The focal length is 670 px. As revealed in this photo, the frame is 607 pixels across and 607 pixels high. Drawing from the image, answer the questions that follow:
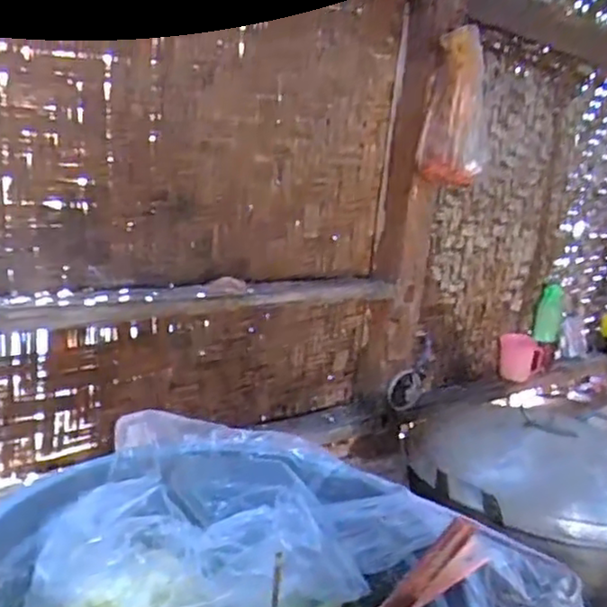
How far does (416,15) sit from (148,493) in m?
1.02

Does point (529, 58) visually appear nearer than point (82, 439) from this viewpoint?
No

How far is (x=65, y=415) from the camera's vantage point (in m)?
1.06

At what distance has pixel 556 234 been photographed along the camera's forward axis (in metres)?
1.80

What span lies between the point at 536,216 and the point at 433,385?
0.51 m

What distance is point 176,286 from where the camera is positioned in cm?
113.0

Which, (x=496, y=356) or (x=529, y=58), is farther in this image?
(x=496, y=356)

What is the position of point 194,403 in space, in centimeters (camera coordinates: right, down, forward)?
(-19.7, 18.1, 121.4)

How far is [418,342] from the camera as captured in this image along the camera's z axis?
5.111ft

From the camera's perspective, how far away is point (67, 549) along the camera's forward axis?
60.2 centimetres

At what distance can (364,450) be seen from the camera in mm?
1485

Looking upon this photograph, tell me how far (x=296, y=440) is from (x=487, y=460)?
0.39 m

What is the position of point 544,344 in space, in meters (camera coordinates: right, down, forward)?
(0.662, 0.113, 1.857)

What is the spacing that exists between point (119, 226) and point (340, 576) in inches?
26.69

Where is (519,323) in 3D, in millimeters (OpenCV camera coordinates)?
(584, 55, 1828)

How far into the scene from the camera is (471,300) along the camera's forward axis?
165.5cm

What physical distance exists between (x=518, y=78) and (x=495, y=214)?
1.039 feet

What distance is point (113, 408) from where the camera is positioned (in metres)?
1.10

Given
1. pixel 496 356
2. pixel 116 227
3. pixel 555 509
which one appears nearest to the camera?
pixel 555 509

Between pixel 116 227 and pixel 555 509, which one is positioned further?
pixel 116 227

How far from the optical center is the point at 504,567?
0.57 metres

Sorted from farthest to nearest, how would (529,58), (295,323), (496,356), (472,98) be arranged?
(496,356) > (529,58) > (295,323) > (472,98)

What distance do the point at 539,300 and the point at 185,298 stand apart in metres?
1.14
